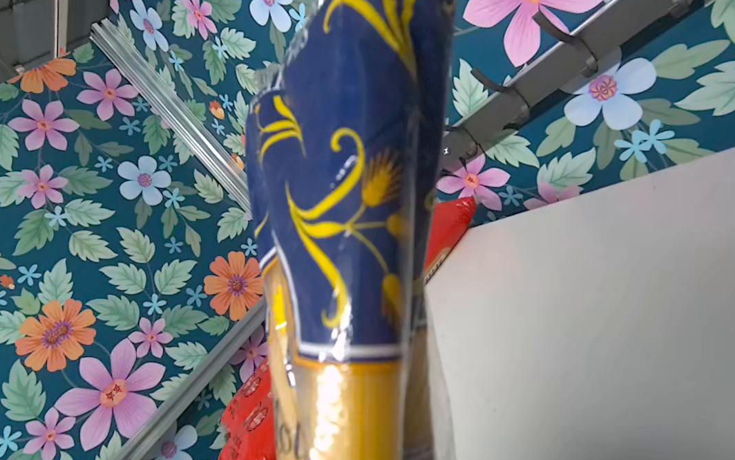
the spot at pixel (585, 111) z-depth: 19.4 inches.
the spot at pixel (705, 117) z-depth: 17.4 inches.
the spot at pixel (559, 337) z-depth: 8.3 inches.
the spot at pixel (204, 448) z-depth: 29.1 inches.
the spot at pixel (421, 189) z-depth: 3.2 inches.
